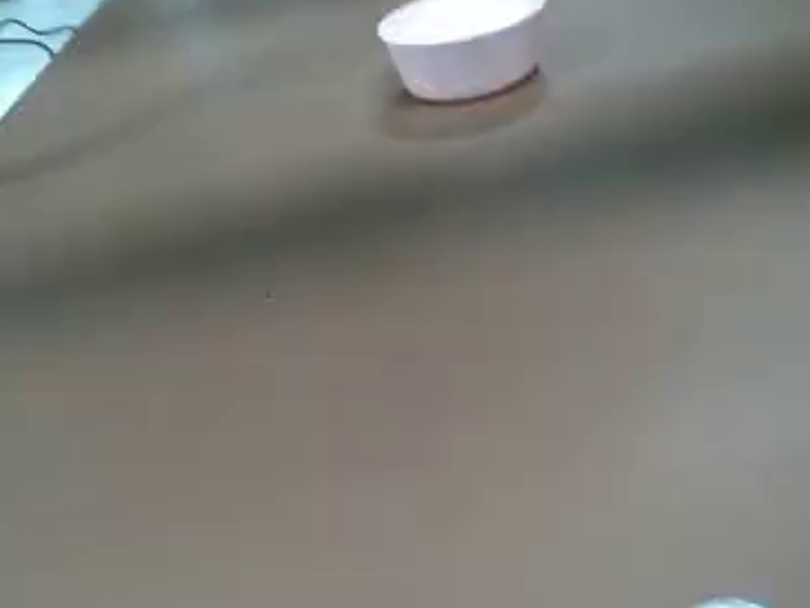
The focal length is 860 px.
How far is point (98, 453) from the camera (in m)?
0.377
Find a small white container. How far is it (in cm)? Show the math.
Location: (464, 49)
Edge pixels: (392, 57), (537, 28)
Apparent size = √((537 − 392)² + (57 − 28)²) = 148 px
Physical size ≈ 10.1 cm
Distance from the camera = focal length × physical size / apparent size = 860 × 10.1 / 148 = 58.7 cm
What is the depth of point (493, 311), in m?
0.399
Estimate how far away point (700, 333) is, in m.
0.359
